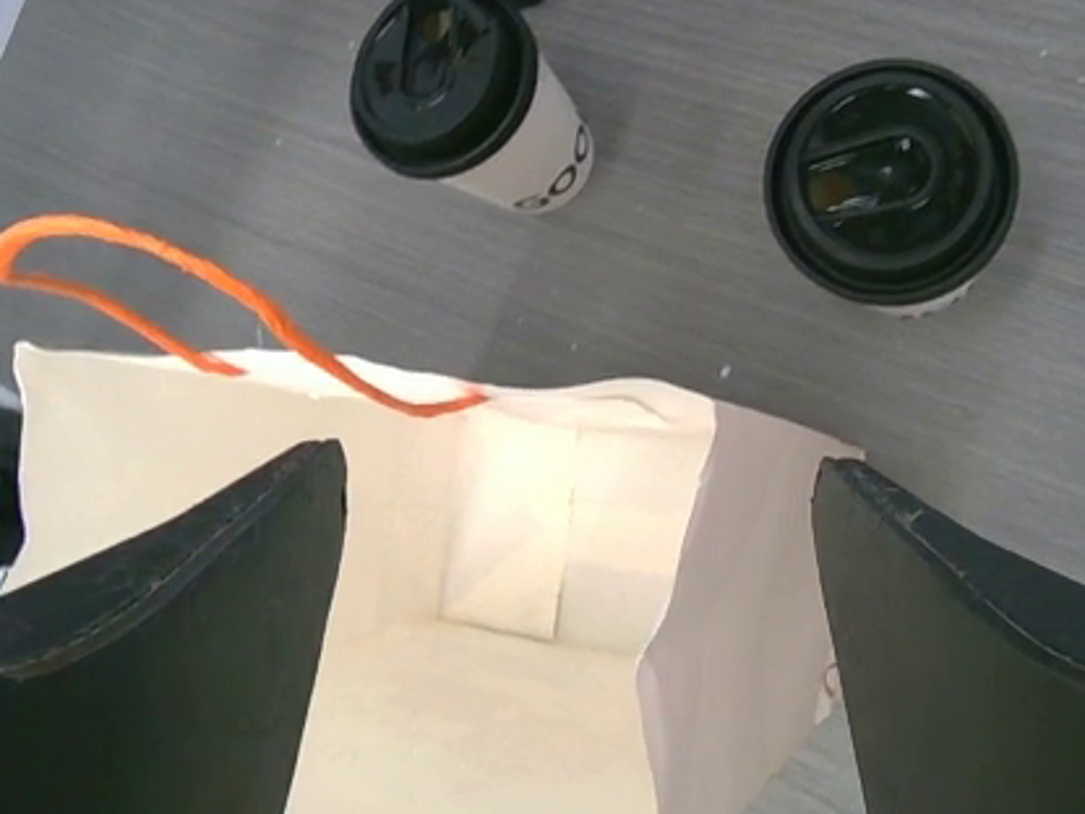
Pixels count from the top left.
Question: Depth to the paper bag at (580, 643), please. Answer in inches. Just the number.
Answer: 19.7

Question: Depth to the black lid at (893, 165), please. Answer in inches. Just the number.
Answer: 14.0

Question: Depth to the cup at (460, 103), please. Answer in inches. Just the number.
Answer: 16.8

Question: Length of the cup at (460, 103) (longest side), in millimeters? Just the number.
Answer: 117

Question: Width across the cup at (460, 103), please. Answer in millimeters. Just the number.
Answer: 79

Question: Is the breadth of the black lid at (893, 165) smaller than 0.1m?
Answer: Yep

